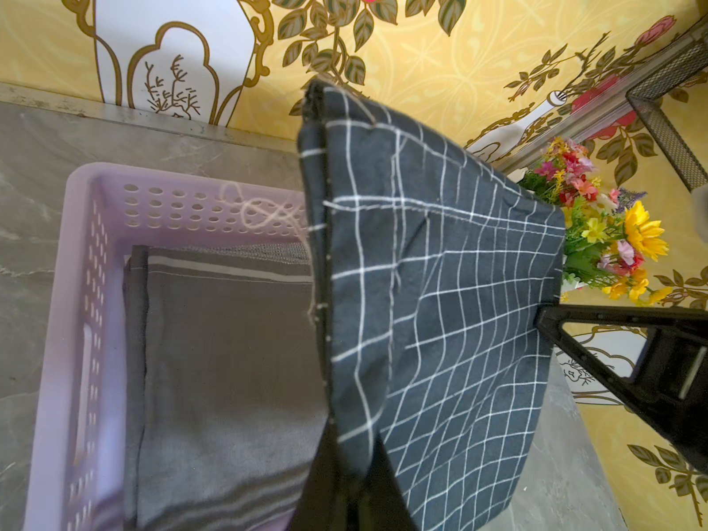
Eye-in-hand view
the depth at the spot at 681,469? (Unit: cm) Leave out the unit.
52.3
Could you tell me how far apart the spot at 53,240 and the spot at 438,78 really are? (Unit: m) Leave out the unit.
0.447
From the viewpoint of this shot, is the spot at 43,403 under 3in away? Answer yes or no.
no
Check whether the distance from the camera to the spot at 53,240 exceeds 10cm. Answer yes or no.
yes
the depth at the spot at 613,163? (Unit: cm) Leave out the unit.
56.8
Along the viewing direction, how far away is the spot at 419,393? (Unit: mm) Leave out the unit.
147
